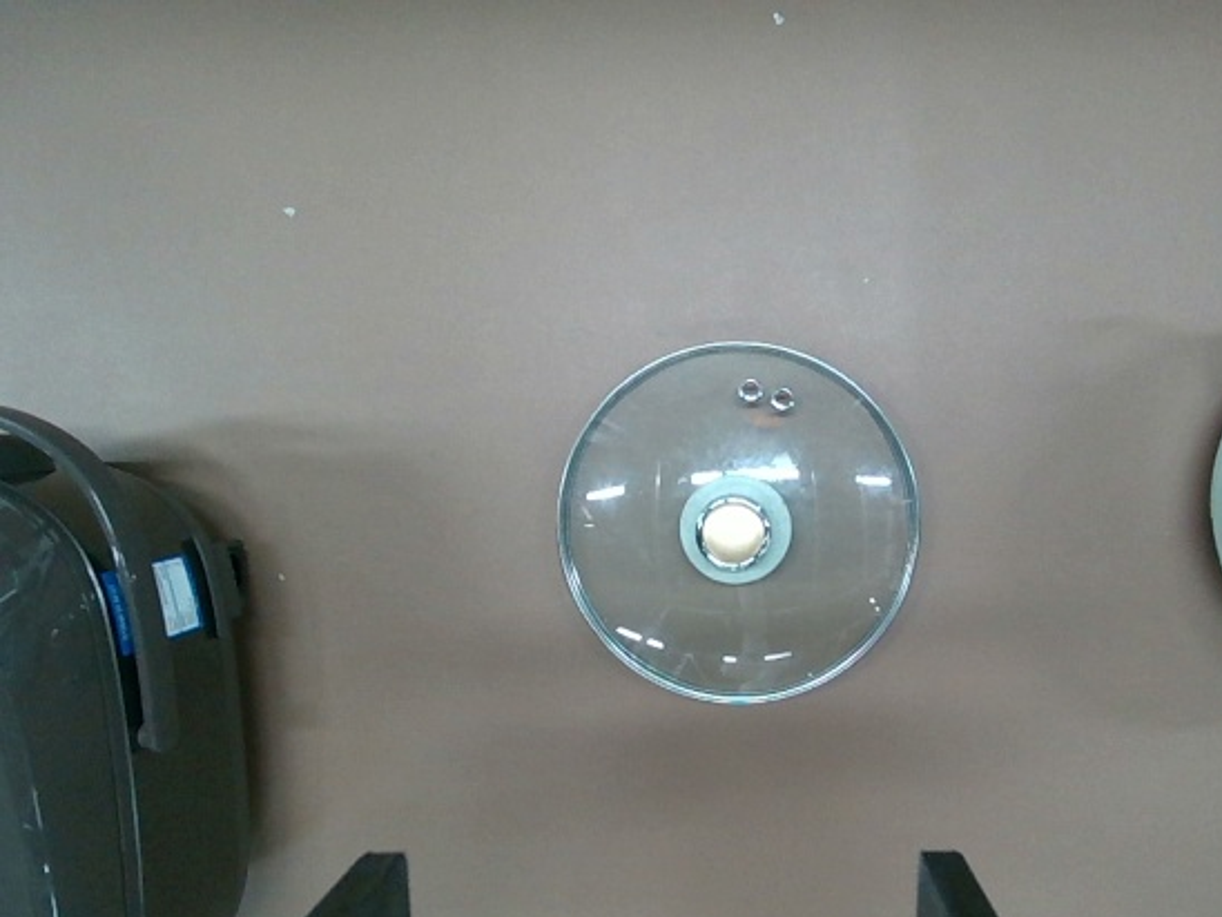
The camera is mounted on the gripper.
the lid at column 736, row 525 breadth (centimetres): 23.5
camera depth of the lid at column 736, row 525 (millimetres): 516
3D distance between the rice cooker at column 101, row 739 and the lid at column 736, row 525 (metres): 0.360
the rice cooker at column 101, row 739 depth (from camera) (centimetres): 45.1
